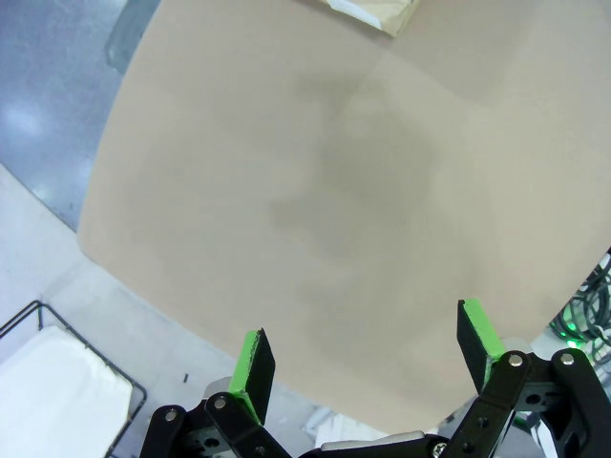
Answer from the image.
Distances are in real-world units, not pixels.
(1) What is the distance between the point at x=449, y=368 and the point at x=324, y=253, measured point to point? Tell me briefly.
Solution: Straight line: 233 mm.
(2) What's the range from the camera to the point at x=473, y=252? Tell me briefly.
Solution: 349 mm or so.
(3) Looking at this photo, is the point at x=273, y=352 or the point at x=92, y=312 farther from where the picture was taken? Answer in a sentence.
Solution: The point at x=92, y=312 lies farther out.
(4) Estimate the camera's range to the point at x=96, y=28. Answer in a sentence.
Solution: I'd estimate 1177 mm.
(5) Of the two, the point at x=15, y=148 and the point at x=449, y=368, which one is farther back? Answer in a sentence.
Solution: The more distant is the point at x=15, y=148.
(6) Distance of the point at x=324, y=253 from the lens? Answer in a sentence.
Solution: The point at x=324, y=253 sits about 376 mm away.
